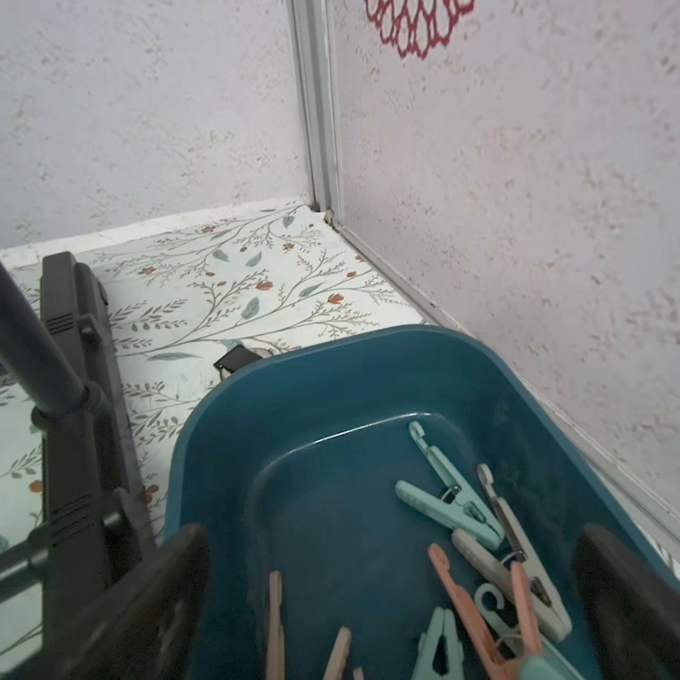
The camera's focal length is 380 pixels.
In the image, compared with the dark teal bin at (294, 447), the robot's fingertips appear lower.
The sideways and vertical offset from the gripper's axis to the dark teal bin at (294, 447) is 2.4 inches left and 2.9 inches down.
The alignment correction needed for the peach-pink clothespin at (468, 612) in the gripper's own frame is 1.3 inches right and 3.6 inches down.
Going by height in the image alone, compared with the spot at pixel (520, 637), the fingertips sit higher.
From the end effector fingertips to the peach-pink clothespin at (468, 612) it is 4.1 inches.
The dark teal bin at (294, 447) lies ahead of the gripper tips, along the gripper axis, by 4.5 inches.
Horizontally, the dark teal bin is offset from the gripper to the left.
